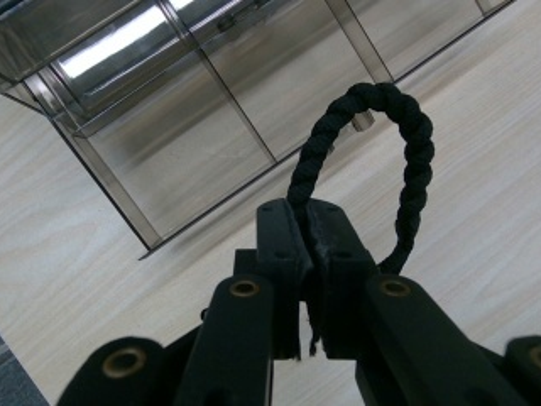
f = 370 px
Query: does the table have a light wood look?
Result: yes, the surface is a pale wood grain.
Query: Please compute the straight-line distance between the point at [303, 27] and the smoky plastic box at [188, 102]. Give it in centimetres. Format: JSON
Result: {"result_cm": 8.4}
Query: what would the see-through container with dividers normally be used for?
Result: it's normally used for storing and sorting small items.
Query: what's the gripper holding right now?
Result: a black twisted rope
